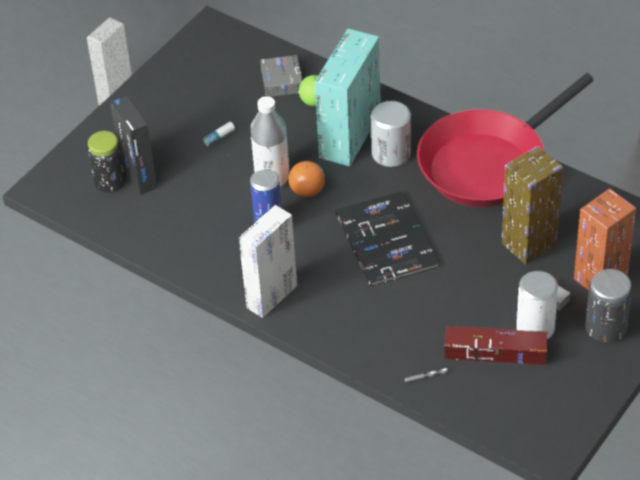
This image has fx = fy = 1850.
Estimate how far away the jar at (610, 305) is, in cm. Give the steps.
True size ≈ 7.0 cm
Endpoints: (588, 303), (629, 308)
Apparent size = √((629 - 588)² + (308 - 303)²) = 41 px
Distance = focal length × true size / apparent size = 1850 × 7.0 / 41 = 315.9 cm
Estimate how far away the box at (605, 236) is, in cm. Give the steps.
True size ≈ 14.2 cm
Endpoints: (602, 269), (610, 189)
Apparent size = √((610 - 602)² + (269 - 189)²) = 80 px
Distance = focal length × true size / apparent size = 1850 × 14.2 / 80 = 328.4 cm
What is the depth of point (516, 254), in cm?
338.1
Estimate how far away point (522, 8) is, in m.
5.171
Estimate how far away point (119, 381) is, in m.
4.354
